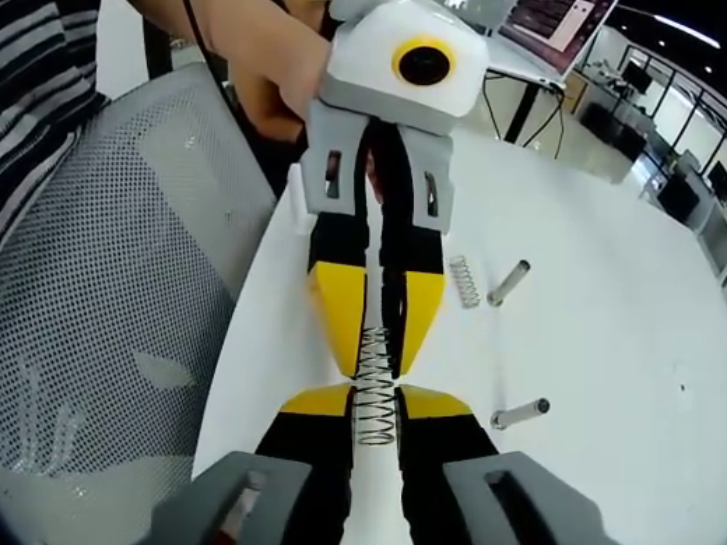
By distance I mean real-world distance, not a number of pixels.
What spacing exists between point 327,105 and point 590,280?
0.377 meters

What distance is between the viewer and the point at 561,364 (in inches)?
9.11

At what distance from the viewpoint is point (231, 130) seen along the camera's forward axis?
23.6cm

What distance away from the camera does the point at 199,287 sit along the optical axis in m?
0.214

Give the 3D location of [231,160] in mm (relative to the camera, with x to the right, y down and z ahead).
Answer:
(-123, -105, 243)

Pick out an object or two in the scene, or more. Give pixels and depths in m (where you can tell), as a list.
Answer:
- bare pin [510,282]: 0.234 m
- mesh chair [87,351]
- loose spring [463,280]: 0.276 m

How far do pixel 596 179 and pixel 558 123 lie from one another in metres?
3.436

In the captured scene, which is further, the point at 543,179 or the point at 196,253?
the point at 543,179

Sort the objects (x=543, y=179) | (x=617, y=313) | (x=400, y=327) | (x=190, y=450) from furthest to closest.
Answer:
(x=543, y=179) > (x=617, y=313) > (x=190, y=450) > (x=400, y=327)

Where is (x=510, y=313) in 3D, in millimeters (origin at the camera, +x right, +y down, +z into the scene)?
(142, 40, 260)

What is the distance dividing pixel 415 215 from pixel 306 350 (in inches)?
5.28

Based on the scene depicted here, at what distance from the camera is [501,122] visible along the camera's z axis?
2088 millimetres

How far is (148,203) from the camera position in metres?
0.166

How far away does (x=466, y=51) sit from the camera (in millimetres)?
93

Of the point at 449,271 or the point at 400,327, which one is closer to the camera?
the point at 400,327

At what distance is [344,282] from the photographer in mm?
121

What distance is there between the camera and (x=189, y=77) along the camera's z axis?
17.6 centimetres

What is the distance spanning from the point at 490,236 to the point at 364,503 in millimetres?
298
